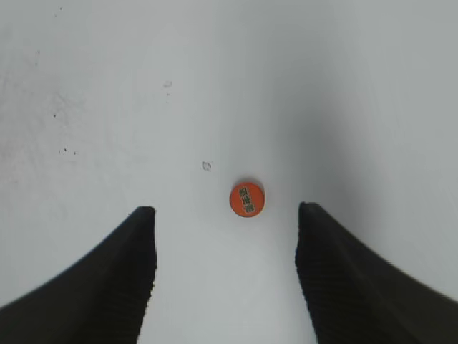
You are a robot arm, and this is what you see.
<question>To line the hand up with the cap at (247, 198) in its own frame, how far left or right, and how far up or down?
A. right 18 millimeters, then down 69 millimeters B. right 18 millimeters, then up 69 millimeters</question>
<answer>A. right 18 millimeters, then down 69 millimeters</answer>
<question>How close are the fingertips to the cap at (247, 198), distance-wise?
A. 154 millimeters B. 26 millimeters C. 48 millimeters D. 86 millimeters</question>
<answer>A. 154 millimeters</answer>
